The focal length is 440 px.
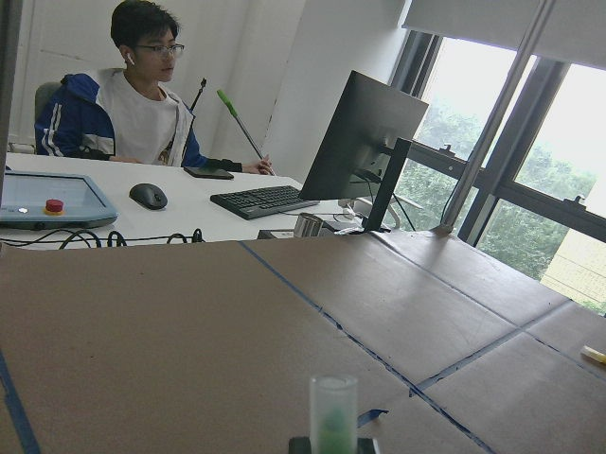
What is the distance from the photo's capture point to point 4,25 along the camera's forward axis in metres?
0.415

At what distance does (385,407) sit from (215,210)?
808mm

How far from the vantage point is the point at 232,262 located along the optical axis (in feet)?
2.328

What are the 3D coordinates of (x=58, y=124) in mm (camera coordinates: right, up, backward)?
(-773, 332, -1385)

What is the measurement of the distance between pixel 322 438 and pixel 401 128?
1.188m

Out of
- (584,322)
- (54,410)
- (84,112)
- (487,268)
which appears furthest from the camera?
(84,112)

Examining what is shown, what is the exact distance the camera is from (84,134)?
1420 millimetres

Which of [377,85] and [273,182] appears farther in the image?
[273,182]

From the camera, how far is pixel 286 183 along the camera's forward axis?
169.2 cm

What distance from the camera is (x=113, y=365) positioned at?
42.5 cm

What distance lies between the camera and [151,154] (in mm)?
1580

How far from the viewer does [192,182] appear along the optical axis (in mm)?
1352

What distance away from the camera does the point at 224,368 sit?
47.2cm

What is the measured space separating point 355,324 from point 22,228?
0.612m

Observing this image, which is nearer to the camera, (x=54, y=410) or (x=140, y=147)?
(x=54, y=410)

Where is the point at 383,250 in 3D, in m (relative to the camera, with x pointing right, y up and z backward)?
(0.183, -0.048, -1.012)

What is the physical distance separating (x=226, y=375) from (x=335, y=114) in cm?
68.5

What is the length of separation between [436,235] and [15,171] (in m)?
1.078

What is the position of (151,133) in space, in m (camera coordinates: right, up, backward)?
(-0.536, 0.339, -1.559)

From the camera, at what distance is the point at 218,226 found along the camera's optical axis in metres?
1.091

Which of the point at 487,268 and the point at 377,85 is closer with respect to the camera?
the point at 377,85

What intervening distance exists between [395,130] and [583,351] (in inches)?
27.90

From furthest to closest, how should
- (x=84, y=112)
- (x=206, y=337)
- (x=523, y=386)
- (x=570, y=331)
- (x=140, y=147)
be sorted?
1. (x=140, y=147)
2. (x=84, y=112)
3. (x=570, y=331)
4. (x=523, y=386)
5. (x=206, y=337)
